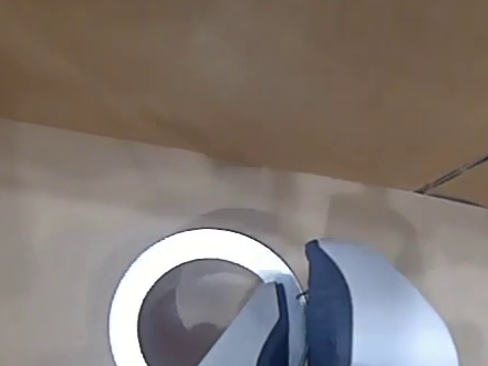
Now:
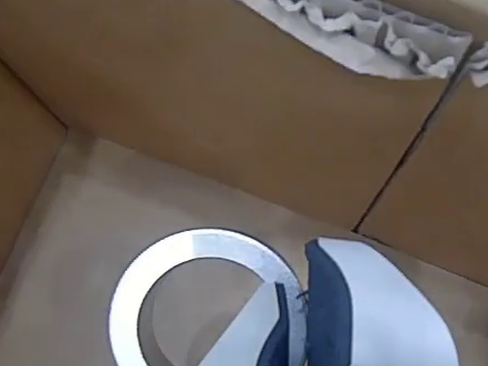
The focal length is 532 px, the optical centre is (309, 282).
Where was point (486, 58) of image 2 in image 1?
out of view
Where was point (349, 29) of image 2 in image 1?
out of view
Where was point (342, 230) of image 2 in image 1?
[401, 192]
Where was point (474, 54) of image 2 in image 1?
out of view
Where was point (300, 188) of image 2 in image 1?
[337, 146]
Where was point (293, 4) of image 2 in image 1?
out of view
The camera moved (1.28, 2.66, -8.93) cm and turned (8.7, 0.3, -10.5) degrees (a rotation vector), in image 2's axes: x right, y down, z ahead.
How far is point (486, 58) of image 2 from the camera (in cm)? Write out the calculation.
Same point in image 1: out of view, so can't triangulate
Estimated depth ≈ 9.4 cm
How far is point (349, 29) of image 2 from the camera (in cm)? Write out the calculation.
Same point in image 1: out of view, so can't triangulate
Estimated depth ≈ 9.8 cm
